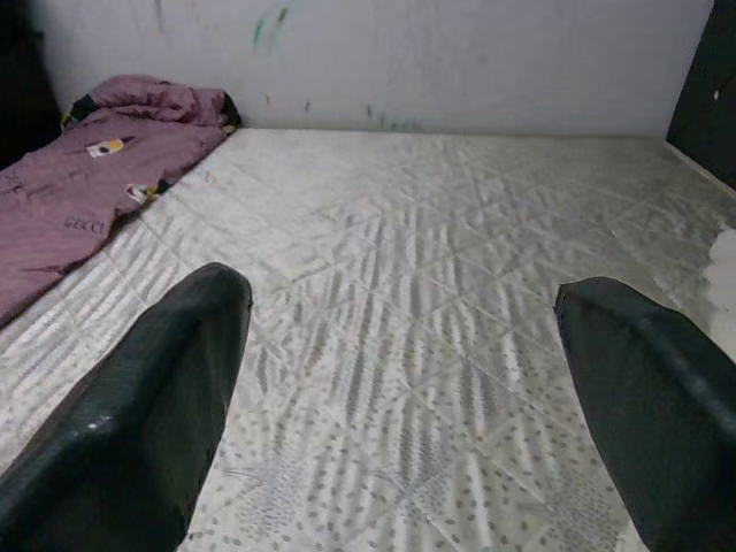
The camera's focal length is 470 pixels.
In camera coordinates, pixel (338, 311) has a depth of 27.8 inches.
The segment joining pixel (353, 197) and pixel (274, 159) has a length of 12.3 inches.
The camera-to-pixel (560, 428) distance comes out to 21.1 inches.
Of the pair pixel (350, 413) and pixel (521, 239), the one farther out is pixel (521, 239).
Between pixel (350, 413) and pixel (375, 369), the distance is 3.0 inches.
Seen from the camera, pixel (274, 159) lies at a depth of 47.9 inches.
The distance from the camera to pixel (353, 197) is 40.4 inches.
